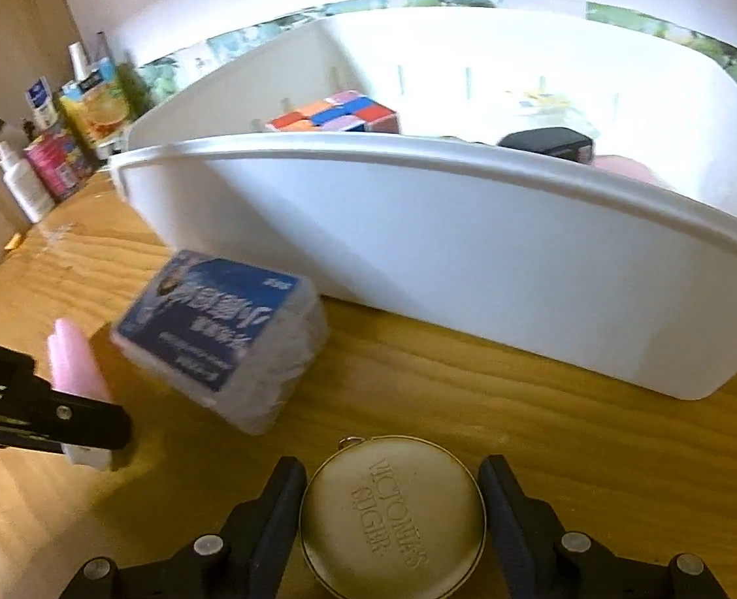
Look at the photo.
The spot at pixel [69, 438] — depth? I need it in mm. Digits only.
111
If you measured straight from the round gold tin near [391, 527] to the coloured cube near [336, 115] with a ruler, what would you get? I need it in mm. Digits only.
185
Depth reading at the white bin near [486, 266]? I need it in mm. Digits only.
118
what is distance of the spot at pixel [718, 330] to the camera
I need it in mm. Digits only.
84
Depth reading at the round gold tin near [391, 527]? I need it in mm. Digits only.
91
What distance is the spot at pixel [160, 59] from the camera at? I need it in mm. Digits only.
393
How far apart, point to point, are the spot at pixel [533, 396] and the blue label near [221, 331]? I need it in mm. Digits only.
115
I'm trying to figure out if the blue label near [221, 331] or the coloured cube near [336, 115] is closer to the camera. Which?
blue label
